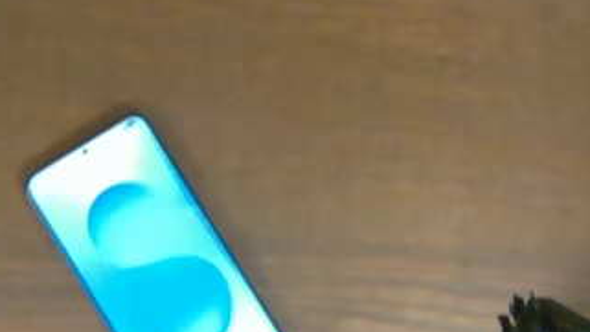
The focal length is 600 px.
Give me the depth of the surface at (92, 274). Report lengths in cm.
31.9 centimetres.
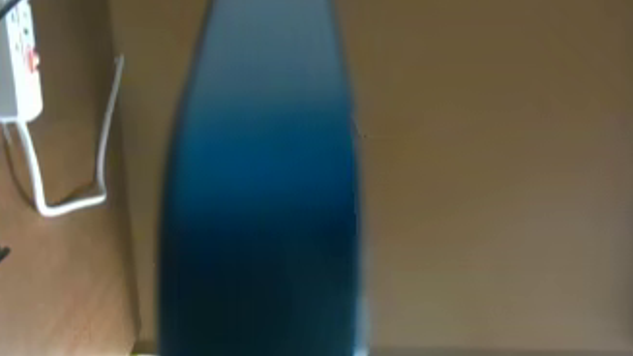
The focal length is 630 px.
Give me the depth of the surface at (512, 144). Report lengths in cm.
88.7 centimetres.
